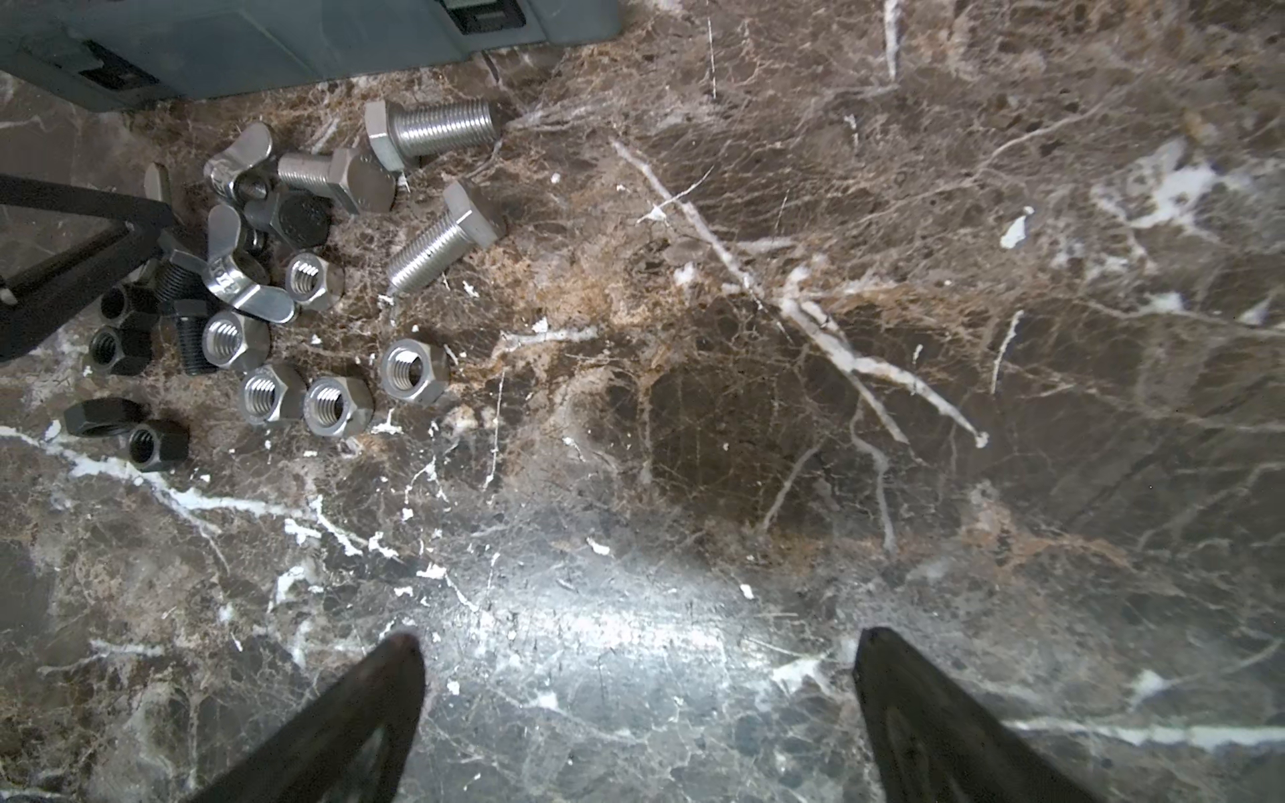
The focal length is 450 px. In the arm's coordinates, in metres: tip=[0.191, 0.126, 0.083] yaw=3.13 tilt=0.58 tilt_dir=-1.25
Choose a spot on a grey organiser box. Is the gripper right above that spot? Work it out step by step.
Grey organiser box: pixel (122, 54)
Where the gripper would land: (685, 562)
Gap right in the picture ~ -0.239 m
Gap up in the picture ~ 0.197 m
Picture right, in the arm's axes = (cos(yaw), sin(yaw)) = (cos(3.13), sin(3.13)) = (-1.000, 0.012)
Picture up, in the arm's axes = (-sin(yaw), cos(yaw)) = (-0.012, -1.000)
Move = gap right * picture right + gap up * picture up = -0.239 * (-1.000, 0.012) + 0.197 * (-0.012, -1.000) = (0.237, -0.200) m
New position = tip + move = (0.191, 0.126) + (0.237, -0.200) = (0.428, -0.074) m
Distance to move = sqrt(0.237**2 + (-0.200)**2) = 0.310 m
Lined up (within 0.02 m)? 0.310 >= 0.02, so no
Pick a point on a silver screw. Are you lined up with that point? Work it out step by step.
Silver screw: pixel (435, 129)
Where the gripper would land: (685, 562)
Gap right in the picture ~ -0.100 m
Gap up in the picture ~ 0.161 m
Picture right, in the arm's axes = (cos(yaw), sin(yaw)) = (cos(3.13), sin(3.13)) = (-1.000, 0.012)
Picture up, in the arm's axes = (-sin(yaw), cos(yaw)) = (-0.012, -1.000)
Move = gap right * picture right + gap up * picture up = -0.100 * (-1.000, 0.012) + 0.161 * (-0.012, -1.000) = (0.098, -0.162) m
New position = tip + move = (0.191, 0.126) + (0.098, -0.162) = (0.289, -0.036) m
Distance to move = sqrt(0.098**2 + (-0.162)**2) = 0.189 m
Lined up (within 0.02 m)? 0.189 >= 0.02, so no
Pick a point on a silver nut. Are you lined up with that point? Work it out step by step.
Silver nut: pixel (336, 403)
Where the gripper would land: (685, 562)
Gap right in the picture ~ -0.157 m
Gap up in the picture ~ 0.057 m
Picture right, in the arm's axes = (cos(yaw), sin(yaw)) = (cos(3.13), sin(3.13)) = (-1.000, 0.012)
Picture up, in the arm's axes = (-sin(yaw), cos(yaw)) = (-0.012, -1.000)
Move = gap right * picture right + gap up * picture up = -0.157 * (-1.000, 0.012) + 0.057 * (-0.012, -1.000) = (0.156, -0.059) m
New position = tip + move = (0.191, 0.126) + (0.156, -0.059) = (0.347, 0.067) m
Distance to move = sqrt(0.156**2 + (-0.059)**2) = 0.167 m
Lined up (within 0.02 m)? 0.167 >= 0.02, so no
